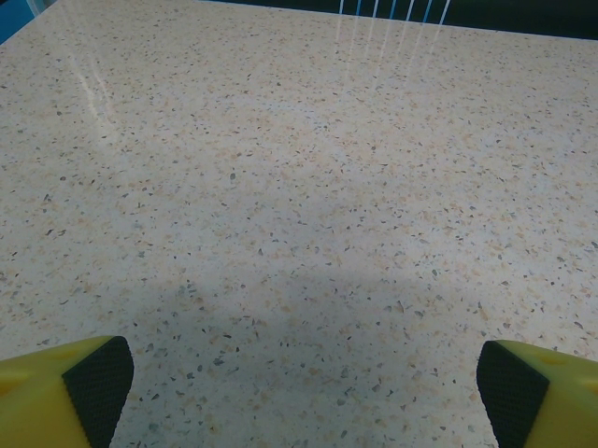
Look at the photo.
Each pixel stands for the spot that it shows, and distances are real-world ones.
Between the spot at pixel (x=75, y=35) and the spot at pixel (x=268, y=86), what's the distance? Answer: 7.5 inches
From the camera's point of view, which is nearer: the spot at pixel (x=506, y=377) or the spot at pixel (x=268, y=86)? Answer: The spot at pixel (x=506, y=377)
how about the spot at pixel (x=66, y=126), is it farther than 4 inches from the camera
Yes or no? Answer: Yes
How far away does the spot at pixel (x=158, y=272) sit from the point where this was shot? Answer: 7.1 inches
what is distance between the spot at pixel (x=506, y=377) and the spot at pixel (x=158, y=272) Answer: 6.0 inches
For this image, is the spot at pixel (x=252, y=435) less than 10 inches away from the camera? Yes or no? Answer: Yes
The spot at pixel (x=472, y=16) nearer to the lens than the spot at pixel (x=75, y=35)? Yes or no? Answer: No
